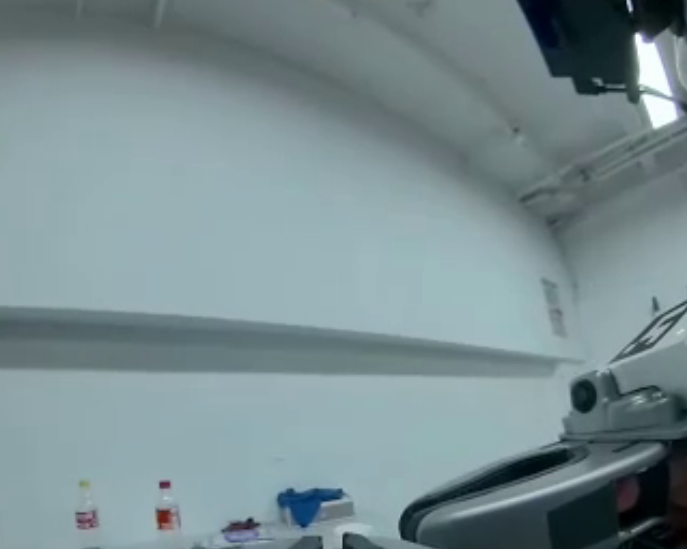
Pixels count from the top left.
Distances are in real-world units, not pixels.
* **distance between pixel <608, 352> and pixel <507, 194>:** 165 centimetres.
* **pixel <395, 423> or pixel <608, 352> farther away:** Pixel <608, 352>.
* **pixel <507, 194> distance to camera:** 269 centimetres.
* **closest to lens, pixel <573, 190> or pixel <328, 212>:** Pixel <328, 212>.
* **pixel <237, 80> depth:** 151 centimetres.
